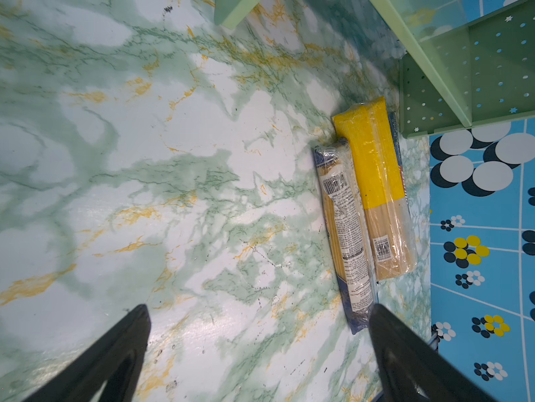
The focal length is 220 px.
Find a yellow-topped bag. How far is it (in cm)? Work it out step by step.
Location: (361, 124)
Edges: (357, 104), (404, 273)
Size in pixels = √((404 - 357)² + (273 - 104)²) = 175 px
True size ≈ 25.7 cm
Depth = focal length · true size / size in pixels = 220 · 25.7 / 175 = 32.3 cm
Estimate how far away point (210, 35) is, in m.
0.216
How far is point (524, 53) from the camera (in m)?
0.392
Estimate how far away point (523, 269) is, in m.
0.559
